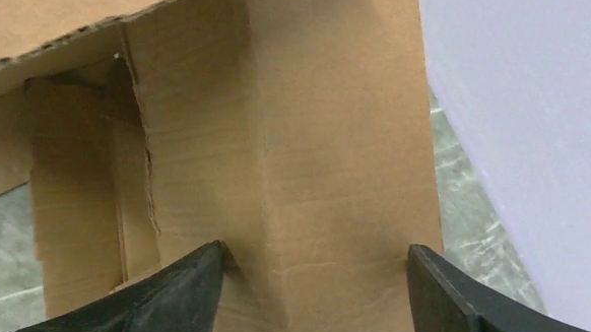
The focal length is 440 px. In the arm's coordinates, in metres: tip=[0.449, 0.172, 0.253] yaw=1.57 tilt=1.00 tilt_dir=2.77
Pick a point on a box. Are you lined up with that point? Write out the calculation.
Box: pixel (214, 116)
Spot straight below the gripper: (314, 253)
Error right in the picture ≈ -0.034 m
Error up in the picture ≈ 0.044 m
Picture right, in the arm's axes = (cos(yaw), sin(yaw)) = (cos(1.57), sin(1.57)) = (0.001, 1.000)
Picture up, in the arm's axes = (-sin(yaw), cos(yaw)) = (-1.000, 0.001)
Move = error right × picture right + error up × picture up = -0.034 × (0.001, 1.000) + 0.044 × (-1.000, 0.001) = (-0.044, -0.034) m
Target = tip + move = (0.449, 0.172) + (-0.044, -0.034) = (0.405, 0.138) m
Distance to move = √((-0.044)² + (-0.034)²) = 0.056 m
Lined up (within 0.02 m)? 0.056 ≥ 0.02, so no
